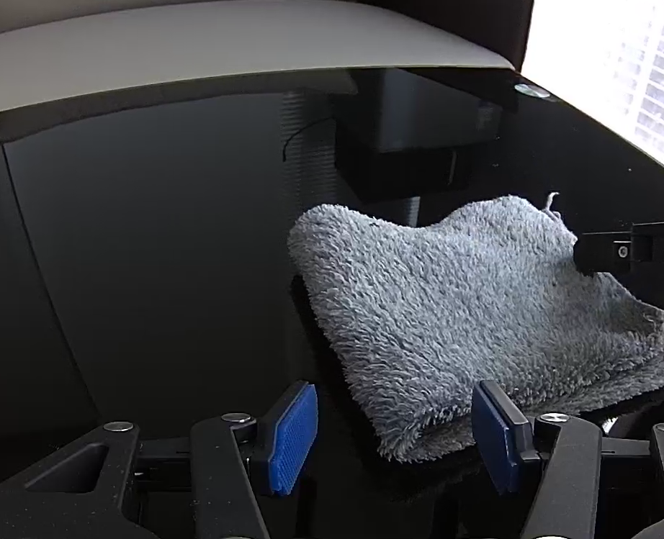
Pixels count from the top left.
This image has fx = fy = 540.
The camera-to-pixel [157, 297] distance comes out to two hundred forty-eight millimetres.
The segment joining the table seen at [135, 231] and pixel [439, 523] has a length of two hundred twenty-one millimetres.
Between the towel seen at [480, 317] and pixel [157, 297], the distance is one hundred forty-eight millimetres.
